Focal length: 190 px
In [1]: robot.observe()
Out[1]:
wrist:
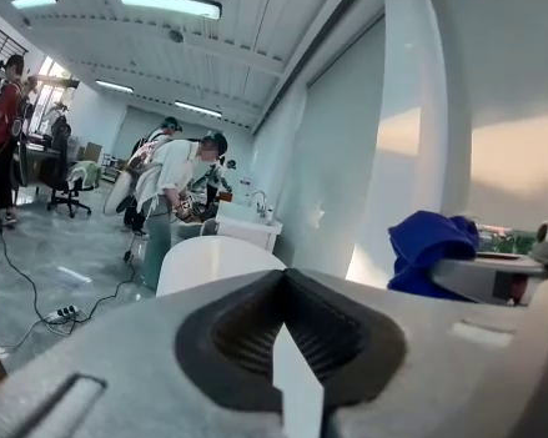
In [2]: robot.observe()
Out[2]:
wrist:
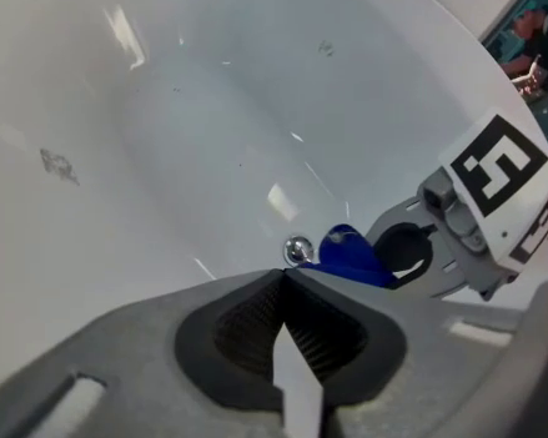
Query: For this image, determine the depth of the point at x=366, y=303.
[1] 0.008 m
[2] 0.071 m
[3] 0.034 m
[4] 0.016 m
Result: [2] 0.071 m
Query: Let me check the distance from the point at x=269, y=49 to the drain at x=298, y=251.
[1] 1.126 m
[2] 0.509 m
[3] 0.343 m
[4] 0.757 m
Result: [2] 0.509 m
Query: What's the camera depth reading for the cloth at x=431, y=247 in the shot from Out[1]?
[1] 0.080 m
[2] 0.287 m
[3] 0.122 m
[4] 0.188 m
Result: [3] 0.122 m
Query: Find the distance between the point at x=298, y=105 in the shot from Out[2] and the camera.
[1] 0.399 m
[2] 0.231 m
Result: [1] 0.399 m
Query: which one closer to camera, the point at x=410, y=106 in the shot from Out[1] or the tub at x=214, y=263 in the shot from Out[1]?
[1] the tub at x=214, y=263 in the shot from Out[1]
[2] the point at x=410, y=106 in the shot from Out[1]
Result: [2] the point at x=410, y=106 in the shot from Out[1]
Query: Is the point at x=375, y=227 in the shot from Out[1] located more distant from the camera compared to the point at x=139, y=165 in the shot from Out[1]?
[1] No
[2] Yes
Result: [1] No
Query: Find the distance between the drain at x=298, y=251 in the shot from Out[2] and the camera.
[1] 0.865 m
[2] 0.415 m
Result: [2] 0.415 m
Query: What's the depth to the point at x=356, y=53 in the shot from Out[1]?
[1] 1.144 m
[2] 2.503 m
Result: [1] 1.144 m
